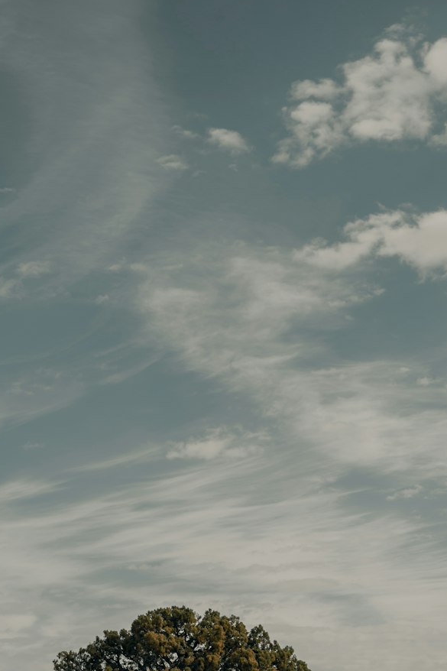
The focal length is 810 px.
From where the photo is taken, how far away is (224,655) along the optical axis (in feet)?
117

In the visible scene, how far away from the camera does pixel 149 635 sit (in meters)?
34.7

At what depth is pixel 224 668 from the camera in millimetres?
35272

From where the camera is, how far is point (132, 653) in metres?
35.7

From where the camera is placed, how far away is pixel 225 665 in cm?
3534
